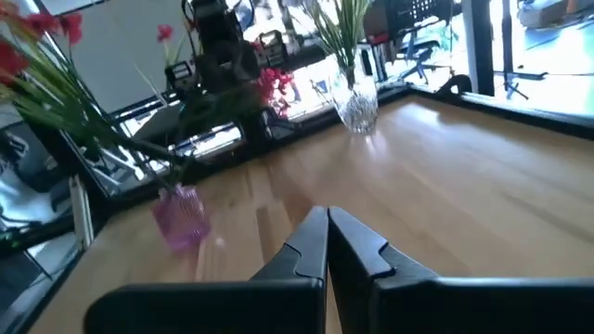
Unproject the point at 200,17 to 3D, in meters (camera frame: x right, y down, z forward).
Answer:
(-0.157, -0.229, 0.457)

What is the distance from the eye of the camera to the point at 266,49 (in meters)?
0.496

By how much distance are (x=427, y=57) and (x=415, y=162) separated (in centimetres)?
347.4

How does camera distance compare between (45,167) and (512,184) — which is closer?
(512,184)

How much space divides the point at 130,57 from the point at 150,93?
1.180 ft

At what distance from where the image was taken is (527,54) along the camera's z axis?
315.2 centimetres

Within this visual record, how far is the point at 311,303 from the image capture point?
3.6cm

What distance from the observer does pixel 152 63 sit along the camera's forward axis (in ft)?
9.410

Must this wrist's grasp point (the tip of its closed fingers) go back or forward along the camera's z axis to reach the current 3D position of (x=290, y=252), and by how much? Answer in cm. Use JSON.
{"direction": "back", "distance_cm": 3.9}

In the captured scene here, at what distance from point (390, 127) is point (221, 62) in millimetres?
326

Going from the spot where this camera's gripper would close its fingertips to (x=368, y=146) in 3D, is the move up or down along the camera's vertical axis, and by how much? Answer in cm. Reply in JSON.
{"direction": "up", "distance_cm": 5.6}

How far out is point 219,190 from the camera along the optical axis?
1.900 ft

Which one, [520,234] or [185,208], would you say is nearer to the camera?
[520,234]

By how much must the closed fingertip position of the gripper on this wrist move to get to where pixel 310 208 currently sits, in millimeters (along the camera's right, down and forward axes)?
(0, 39, 313)

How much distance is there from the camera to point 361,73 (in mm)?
566

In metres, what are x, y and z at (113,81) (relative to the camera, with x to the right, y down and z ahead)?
(-1.792, -0.813, 2.832)

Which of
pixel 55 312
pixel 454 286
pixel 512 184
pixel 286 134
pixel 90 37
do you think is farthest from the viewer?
pixel 90 37

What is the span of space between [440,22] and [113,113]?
9.913 feet

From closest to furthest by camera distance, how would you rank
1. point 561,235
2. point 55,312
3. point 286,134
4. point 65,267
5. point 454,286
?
1. point 454,286
2. point 561,235
3. point 55,312
4. point 65,267
5. point 286,134

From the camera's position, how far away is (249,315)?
36mm

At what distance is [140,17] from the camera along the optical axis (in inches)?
107.54

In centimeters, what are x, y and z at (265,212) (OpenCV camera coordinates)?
(-5.5, 6.9, 45.2)

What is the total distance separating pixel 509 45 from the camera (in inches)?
108.63

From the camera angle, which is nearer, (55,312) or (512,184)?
(512,184)

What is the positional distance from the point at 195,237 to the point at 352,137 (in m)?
0.339

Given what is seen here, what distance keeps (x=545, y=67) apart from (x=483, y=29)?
1066 millimetres

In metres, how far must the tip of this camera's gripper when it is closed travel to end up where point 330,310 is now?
0.191
